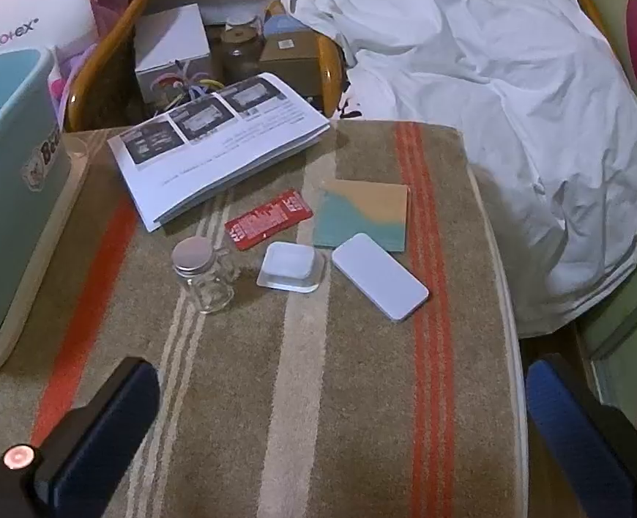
[request] From where this photo was taken, how far away is pixel <331, 190> (inches)? Round it.
[reply] 19 inches
[request] Estimate how far pixel <83, 464> lies from pixel <73, 50> in the physical scene. Give it in inches. Round it.
[reply] 37 inches
[request] camera to pixel <82, 320> longer than camera to pixel <125, 401>? (Y/N)
[reply] Y
[request] whether pixel <73, 50> is farther from the viewer than pixel <83, 464>
(Y/N)
[reply] Y
[request] how far away is pixel <331, 190> from pixel <524, 260>
Give it in inches. Round it.
[reply] 17 inches
[request] distance between pixel <125, 401> and pixel <82, 320> (inches)? Round it.
[reply] 14 inches
[request] Need depth of pixel <393, 16> from the camera. Give it in inches. Round it.
[reply] 29 inches
[request] Tell me the distance between the camera and pixel <524, 260>. Give it in inches. Round it.
[reply] 29 inches
